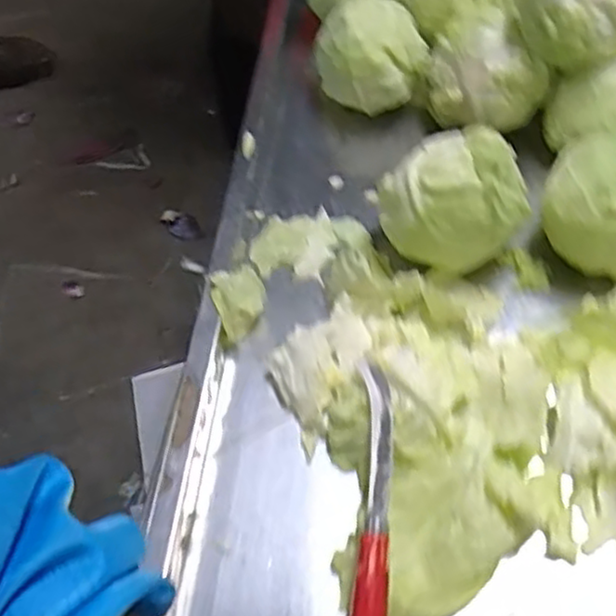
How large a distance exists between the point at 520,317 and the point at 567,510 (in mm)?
169

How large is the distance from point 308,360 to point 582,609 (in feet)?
0.845

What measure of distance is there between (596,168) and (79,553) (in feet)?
1.567

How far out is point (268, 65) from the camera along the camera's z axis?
818 millimetres

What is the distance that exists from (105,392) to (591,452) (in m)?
1.261

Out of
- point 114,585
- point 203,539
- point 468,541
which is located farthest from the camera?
point 203,539

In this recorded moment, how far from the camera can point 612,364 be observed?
54.6cm

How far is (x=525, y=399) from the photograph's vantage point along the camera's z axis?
20.59 inches

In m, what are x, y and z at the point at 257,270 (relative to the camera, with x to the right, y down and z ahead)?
(-0.047, -0.035, 0.668)

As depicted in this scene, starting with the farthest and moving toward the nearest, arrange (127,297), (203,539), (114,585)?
(127,297) → (203,539) → (114,585)

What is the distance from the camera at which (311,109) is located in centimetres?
86.2

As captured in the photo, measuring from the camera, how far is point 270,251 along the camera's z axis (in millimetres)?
669

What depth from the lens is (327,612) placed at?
49.9cm

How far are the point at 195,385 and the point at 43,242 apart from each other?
1.519 m

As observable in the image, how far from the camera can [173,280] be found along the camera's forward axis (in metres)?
1.782

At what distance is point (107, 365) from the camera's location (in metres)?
1.625

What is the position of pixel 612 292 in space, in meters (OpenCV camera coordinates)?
(0.257, -0.014, 0.604)

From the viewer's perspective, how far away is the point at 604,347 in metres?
0.557

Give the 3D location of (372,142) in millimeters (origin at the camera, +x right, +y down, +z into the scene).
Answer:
(71, -184, 783)

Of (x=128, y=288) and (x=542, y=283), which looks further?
(x=128, y=288)

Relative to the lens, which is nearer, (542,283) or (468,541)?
(468,541)

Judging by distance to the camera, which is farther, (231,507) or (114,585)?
(231,507)

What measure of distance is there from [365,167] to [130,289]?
112.7cm
